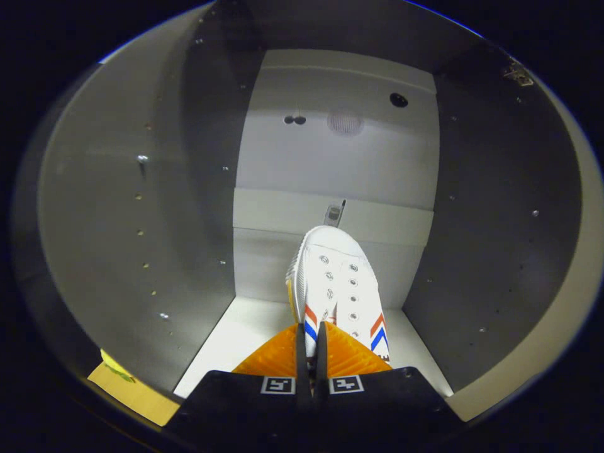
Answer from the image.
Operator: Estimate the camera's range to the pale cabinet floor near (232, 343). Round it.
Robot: 24 cm.
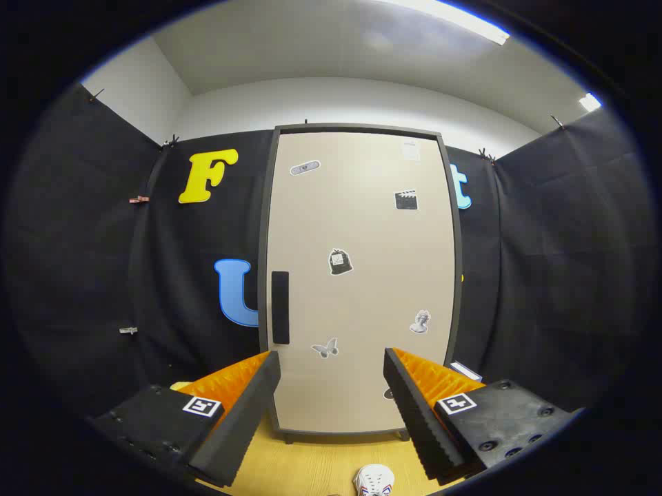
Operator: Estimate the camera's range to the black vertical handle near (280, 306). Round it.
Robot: 38 cm.
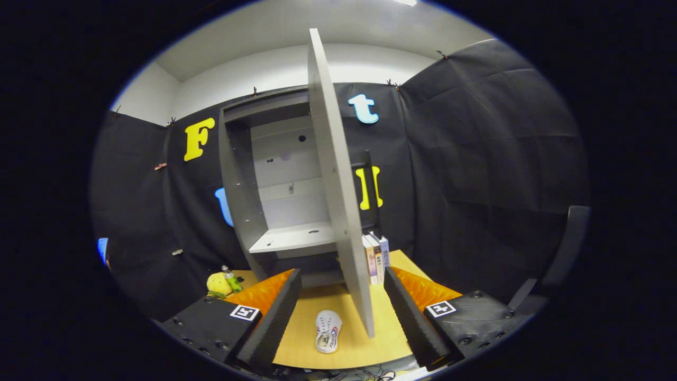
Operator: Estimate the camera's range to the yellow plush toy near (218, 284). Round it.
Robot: 59 cm.
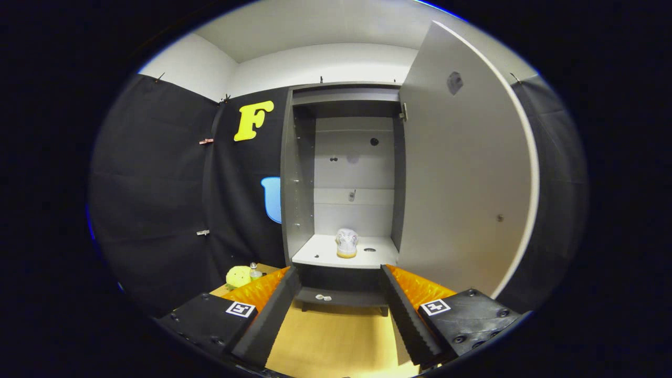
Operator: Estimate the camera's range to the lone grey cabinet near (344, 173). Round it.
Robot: 75 cm.
